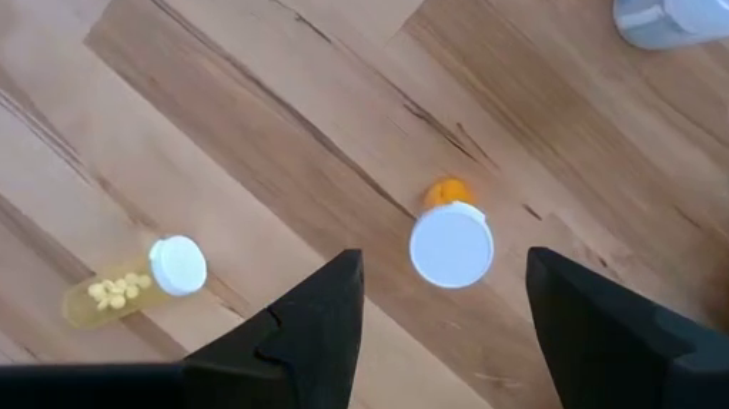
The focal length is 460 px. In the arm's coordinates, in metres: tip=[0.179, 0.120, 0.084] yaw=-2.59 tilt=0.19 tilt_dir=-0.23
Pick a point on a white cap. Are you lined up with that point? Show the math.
White cap: pixel (451, 244)
Spot straight below the gripper: (457, 221)
Gap right in the picture ≈ -0.001 m
Gap up in the picture ≈ -0.008 m
Picture right, in the arm's axes = (cos(yaw), sin(yaw)) = (cos(-2.59), sin(-2.59)) = (-0.852, -0.524)
Picture up, in the arm's axes = (-sin(yaw), cos(yaw)) = (0.524, -0.852)
Move = gap right × picture right + gap up × picture up = -0.001 × (-0.852, -0.524) + (-0.008) × (0.524, -0.852) = (-0.003, 0.007) m
Target = tip + move = (0.179, 0.120) + (-0.003, 0.007) = (0.176, 0.127) m
Distance to move = √((-0.003)² + 0.007²) = 0.008 m
Lined up (within 0.02 m)? 0.008 < 0.02, so yes
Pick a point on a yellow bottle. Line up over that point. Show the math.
Yellow bottle: pixel (136, 284)
Spot straight below the gripper: (457, 221)
Gap right in the picture ≈ -0.158 m
Gap up in the picture ≈ -0.056 m
Picture right, in the arm's axes = (cos(yaw), sin(yaw)) = (cos(-2.59), sin(-2.59)) = (-0.852, -0.524)
Picture up, in the arm's axes = (-sin(yaw), cos(yaw)) = (0.524, -0.852)
Move = gap right × picture right + gap up × picture up = -0.158 × (-0.852, -0.524) + (-0.056) × (0.524, -0.852) = (0.105, 0.131) m
Target = tip + move = (0.179, 0.120) + (0.105, 0.131) = (0.284, 0.251) m
Distance to move = √(0.105² + 0.131²) = 0.168 m
Lined up before moving (within 0.02 m)? 0.168 ≥ 0.02, so no
